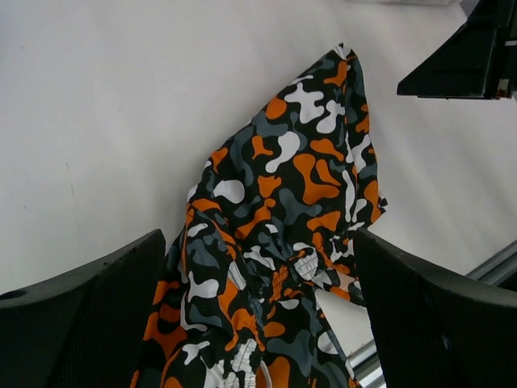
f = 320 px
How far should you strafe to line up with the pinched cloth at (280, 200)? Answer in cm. 2.7 right
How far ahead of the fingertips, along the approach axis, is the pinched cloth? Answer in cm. 14.6
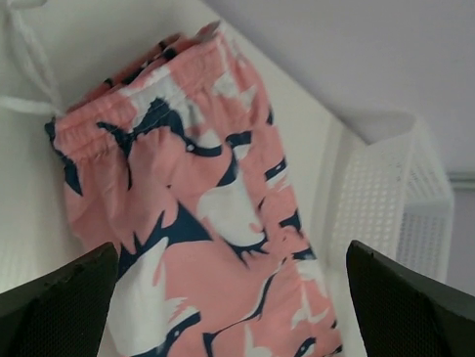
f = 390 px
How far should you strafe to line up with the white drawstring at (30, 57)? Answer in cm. 11.6 left
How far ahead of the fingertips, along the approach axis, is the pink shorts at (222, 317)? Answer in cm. 4.5
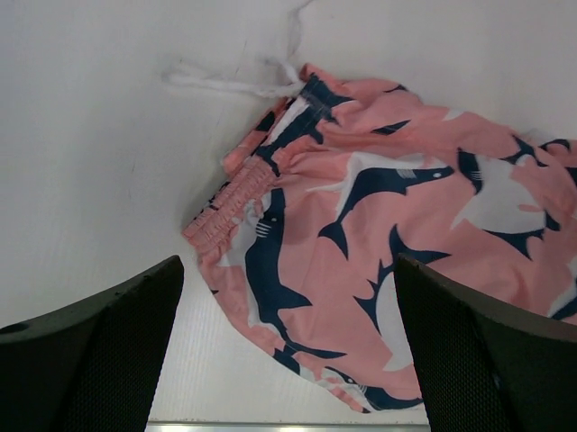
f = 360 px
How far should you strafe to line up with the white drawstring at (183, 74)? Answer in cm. 8.1 left
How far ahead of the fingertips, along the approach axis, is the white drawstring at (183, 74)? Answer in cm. 18.4
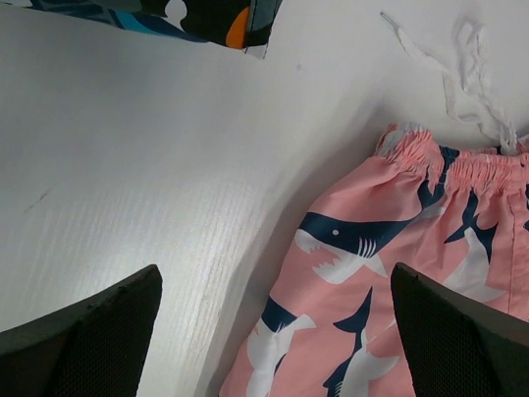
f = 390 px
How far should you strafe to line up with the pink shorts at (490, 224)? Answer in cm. 15.5 right
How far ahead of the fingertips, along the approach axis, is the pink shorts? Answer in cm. 8.9
